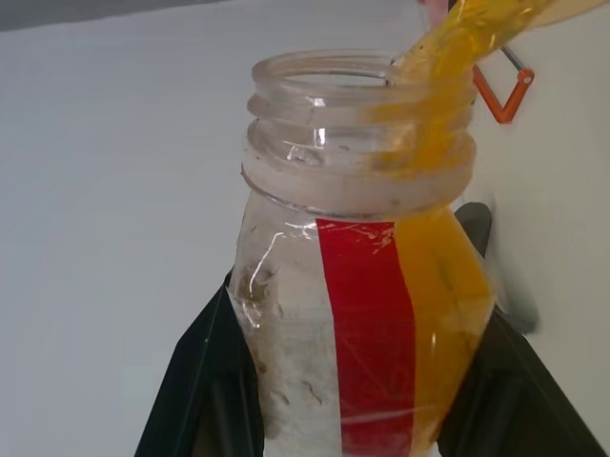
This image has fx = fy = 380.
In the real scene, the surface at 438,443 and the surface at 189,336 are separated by 5 cm, point to point.
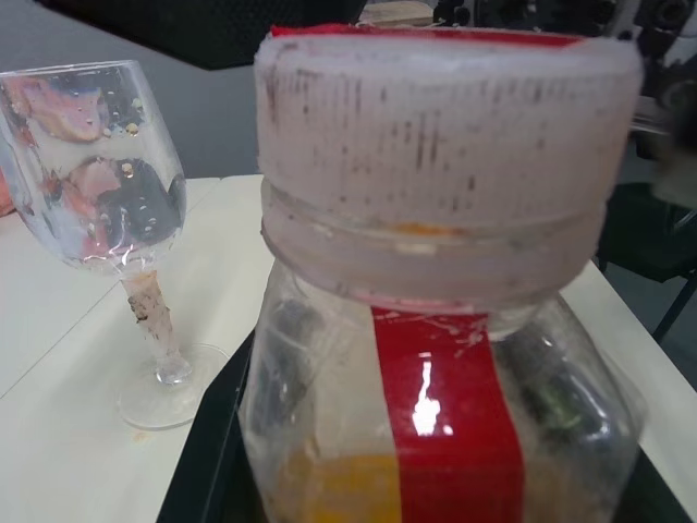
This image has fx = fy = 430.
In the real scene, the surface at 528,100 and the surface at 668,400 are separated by 27 cm, point to point.
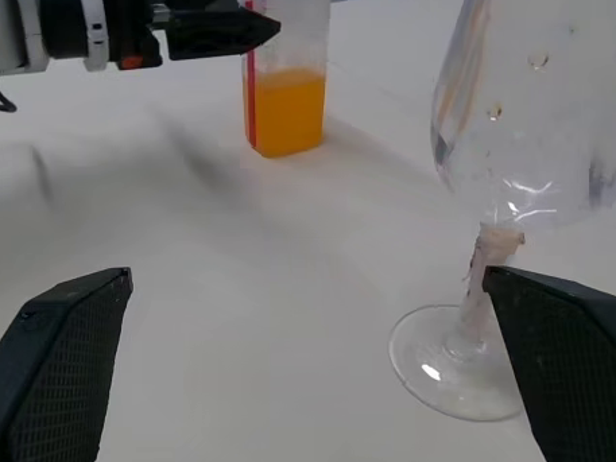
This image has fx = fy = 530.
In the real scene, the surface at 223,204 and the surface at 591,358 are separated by 29 cm, point to point.
